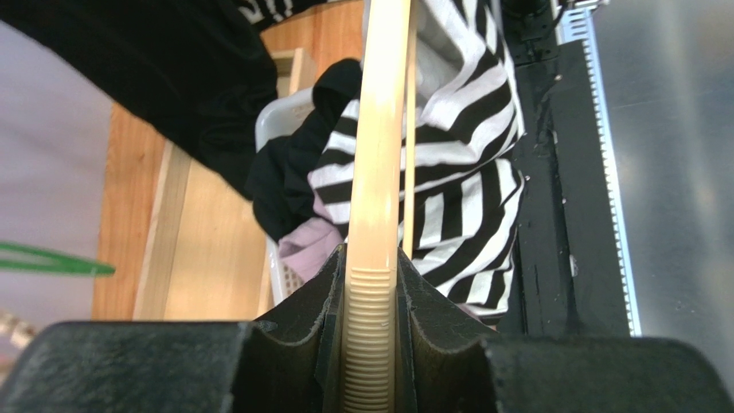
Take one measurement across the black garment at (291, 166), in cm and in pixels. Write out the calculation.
True size: about 21.4 cm
Edges: (268, 234), (326, 71)
Size in pixels = sqrt((326 - 268)^2 + (234 - 71)^2) = 173 px
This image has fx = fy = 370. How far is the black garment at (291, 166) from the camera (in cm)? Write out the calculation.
Depth = focal length * true size / size in pixels = 370 * 21.4 / 173 = 45.8 cm
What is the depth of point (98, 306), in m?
0.67
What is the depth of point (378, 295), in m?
0.11
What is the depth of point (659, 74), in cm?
48.3
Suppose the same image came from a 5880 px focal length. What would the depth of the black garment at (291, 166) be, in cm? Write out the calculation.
Depth = focal length * true size / size in pixels = 5880 * 21.4 / 173 = 727.4 cm
